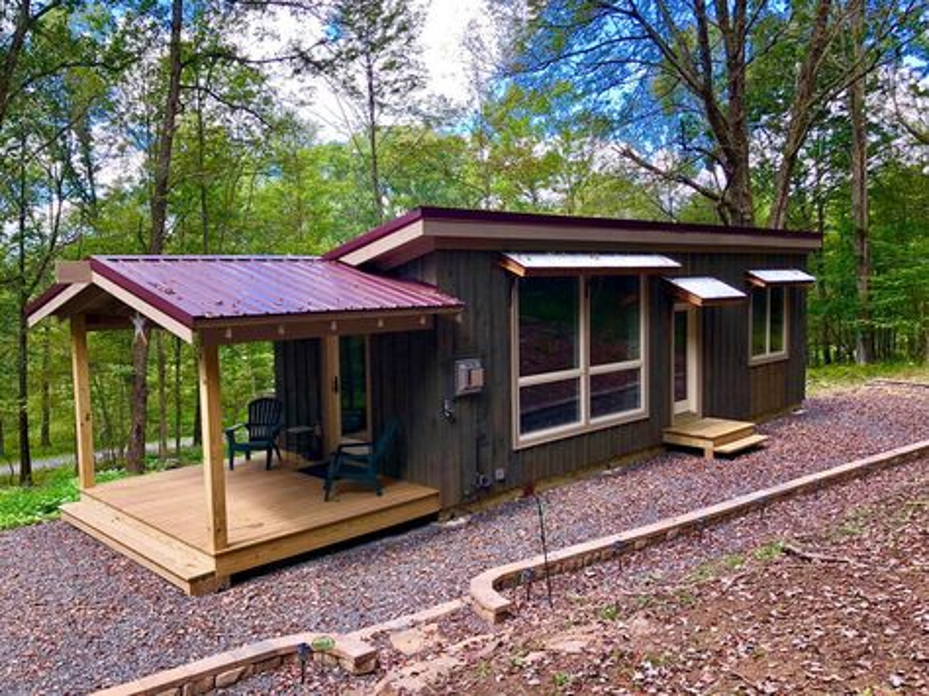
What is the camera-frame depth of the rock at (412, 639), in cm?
382.0
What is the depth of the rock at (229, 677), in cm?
357.3
